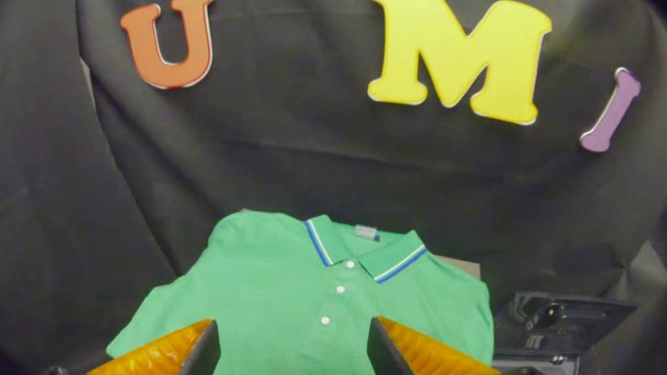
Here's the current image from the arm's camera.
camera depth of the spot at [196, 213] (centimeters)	93.4
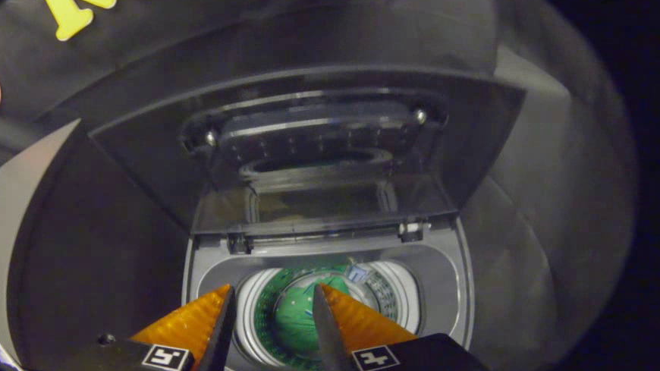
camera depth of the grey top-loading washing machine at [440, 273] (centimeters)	29.7
